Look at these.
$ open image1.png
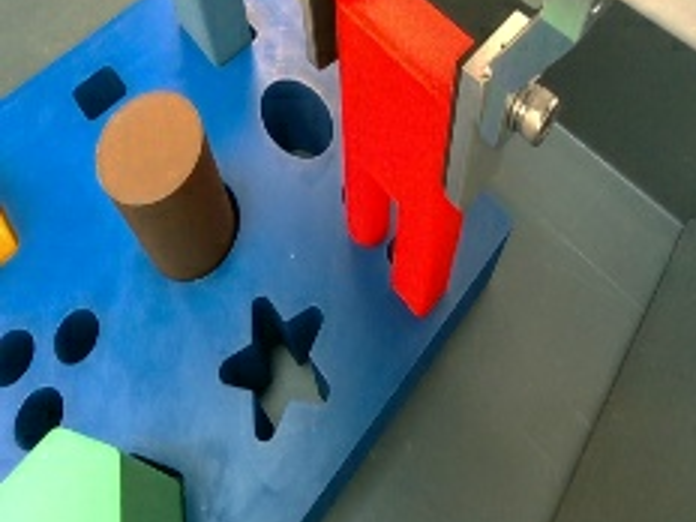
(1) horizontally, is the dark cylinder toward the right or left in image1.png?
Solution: Left
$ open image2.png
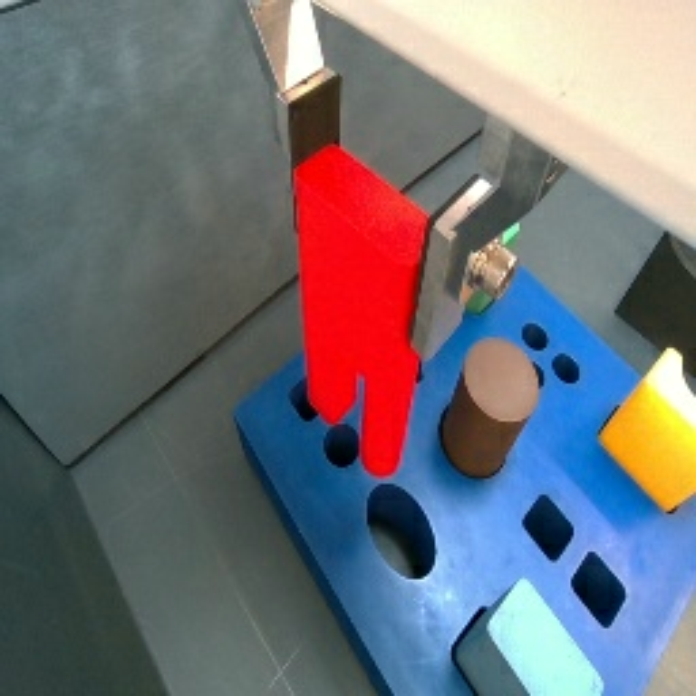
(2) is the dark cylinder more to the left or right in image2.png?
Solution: Right
